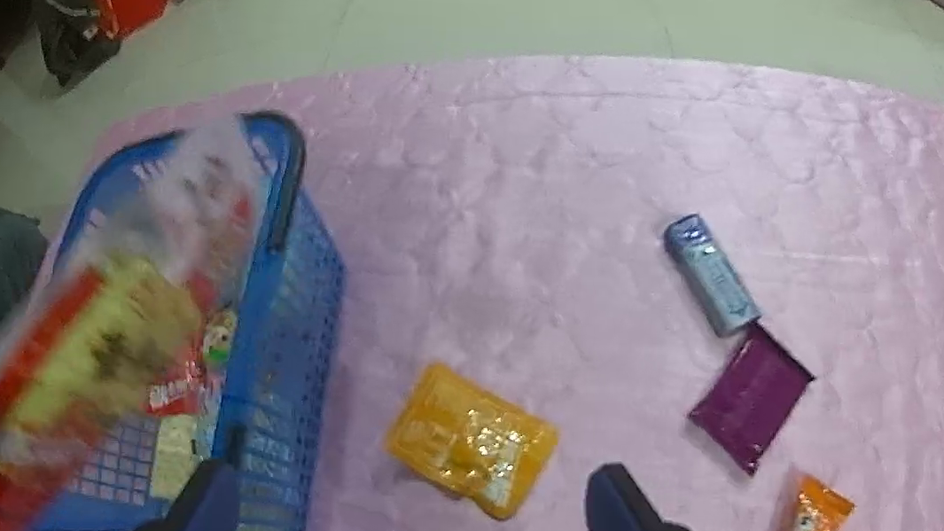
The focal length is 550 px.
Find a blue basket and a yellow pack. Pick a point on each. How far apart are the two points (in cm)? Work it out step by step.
Blue basket: pixel (312, 290), depth ≈ 28.9 cm
Yellow pack: pixel (472, 441), depth ≈ 28.7 cm
Gap in the image plane ≈ 11.8 cm
Depth gap = 28.9 − 28.7 = 0.2 cm
Distance = √(gap in the image plane² + depth gap²) = √(11.8² + 0.2²) = 11.8 cm
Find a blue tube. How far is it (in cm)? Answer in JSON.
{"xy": [711, 274], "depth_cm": 26.9}
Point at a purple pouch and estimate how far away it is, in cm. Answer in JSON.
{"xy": [751, 392], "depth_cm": 24.9}
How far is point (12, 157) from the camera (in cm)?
147.6
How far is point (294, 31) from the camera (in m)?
1.18
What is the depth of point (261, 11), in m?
1.27
